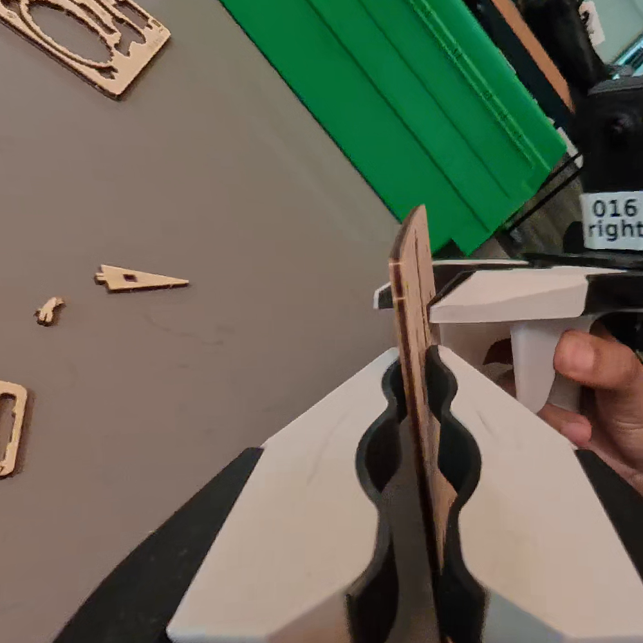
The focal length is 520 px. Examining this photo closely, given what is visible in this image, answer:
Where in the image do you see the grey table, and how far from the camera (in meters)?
(9, 179), 0.217 meters

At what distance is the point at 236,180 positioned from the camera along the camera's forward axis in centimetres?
30.4

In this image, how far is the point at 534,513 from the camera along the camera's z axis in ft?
0.237

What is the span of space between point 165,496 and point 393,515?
100 millimetres

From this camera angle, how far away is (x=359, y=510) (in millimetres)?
78

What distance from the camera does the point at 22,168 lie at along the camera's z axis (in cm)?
22.4

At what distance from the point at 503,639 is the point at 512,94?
1.755ft

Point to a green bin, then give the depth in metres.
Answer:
(347, 13), 0.367 metres

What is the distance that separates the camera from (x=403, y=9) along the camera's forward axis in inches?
13.58

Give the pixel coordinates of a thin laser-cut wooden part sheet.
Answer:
[412, 294]

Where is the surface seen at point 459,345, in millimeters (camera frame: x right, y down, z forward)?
(73, 14, 257)

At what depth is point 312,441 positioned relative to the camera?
9.6cm

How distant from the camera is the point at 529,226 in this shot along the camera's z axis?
3.373m

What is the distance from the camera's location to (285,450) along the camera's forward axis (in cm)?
9.5

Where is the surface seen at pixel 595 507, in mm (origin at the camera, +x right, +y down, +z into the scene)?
(43, 30, 72)
